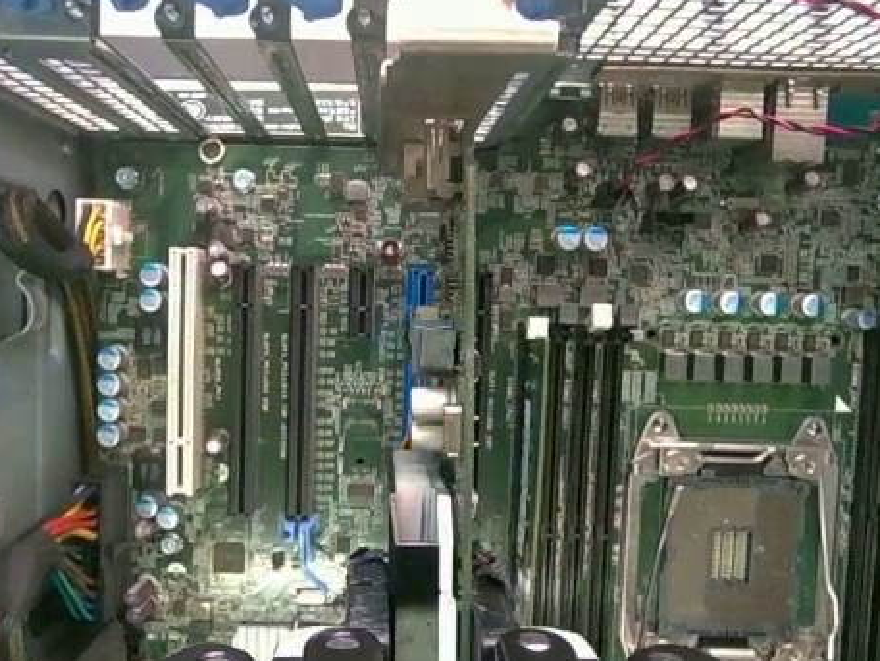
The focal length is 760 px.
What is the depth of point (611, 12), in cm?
19.0
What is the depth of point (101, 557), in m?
0.252
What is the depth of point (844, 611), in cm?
27.6
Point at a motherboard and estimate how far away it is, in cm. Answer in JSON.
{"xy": [324, 218], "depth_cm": 26.8}
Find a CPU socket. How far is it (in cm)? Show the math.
Position in the image: (728, 550)
Edge pixels: (626, 535), (830, 544)
Apparent size = √((830 - 626)² + (544 - 535)²) = 204 px
Physical size ≈ 7.2 cm
Depth = focal length · physical size / apparent size = 760 · 7.2 / 204 = 26.8 cm
